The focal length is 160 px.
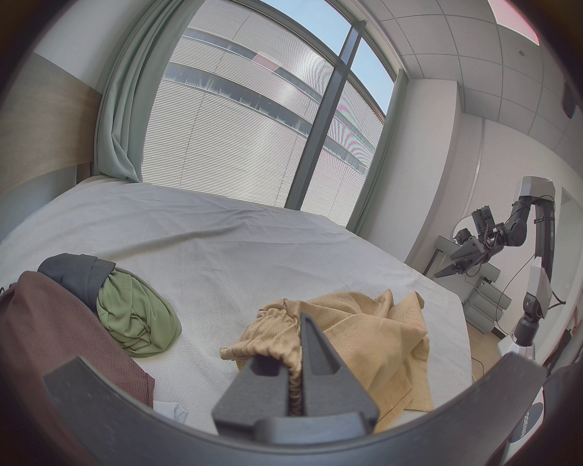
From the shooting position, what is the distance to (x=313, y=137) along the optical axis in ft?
4.394

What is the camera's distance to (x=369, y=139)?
5.607ft

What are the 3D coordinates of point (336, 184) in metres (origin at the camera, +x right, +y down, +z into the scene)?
(0.510, -0.550, 1.699)

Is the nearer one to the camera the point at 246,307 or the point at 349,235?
the point at 246,307

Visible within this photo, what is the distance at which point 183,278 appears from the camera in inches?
10.38

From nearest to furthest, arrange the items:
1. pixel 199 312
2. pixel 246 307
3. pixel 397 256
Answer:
1. pixel 199 312
2. pixel 246 307
3. pixel 397 256

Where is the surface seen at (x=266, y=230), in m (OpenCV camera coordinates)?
(-0.108, -0.015, 0.688)

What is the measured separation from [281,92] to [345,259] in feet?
4.426

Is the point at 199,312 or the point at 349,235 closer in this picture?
the point at 199,312

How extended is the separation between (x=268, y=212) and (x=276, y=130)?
2.381 feet

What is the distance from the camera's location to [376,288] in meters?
0.484

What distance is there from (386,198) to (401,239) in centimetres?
56.2

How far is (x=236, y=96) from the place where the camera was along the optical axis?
85.6cm

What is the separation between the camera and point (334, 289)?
418 millimetres

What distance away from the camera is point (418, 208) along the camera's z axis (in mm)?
1552

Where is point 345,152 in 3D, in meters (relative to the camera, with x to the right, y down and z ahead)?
(0.602, -0.901, 1.578)

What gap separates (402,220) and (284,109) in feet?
5.822

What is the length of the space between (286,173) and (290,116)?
0.515 meters

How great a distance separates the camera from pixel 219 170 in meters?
1.042

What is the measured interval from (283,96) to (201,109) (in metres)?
0.672

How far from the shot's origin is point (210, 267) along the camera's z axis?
0.327m

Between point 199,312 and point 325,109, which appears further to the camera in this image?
point 325,109

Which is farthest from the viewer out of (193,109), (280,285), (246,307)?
(193,109)
